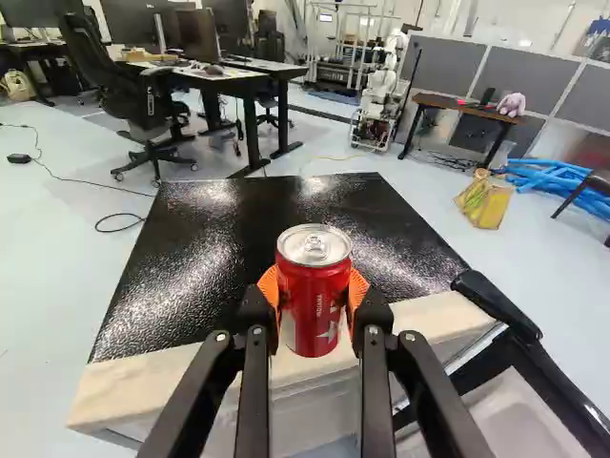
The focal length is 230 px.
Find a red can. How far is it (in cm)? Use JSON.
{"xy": [315, 310], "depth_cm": 17.5}
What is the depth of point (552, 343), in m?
1.132
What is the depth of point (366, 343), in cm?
12.1
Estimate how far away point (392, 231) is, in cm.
38.6
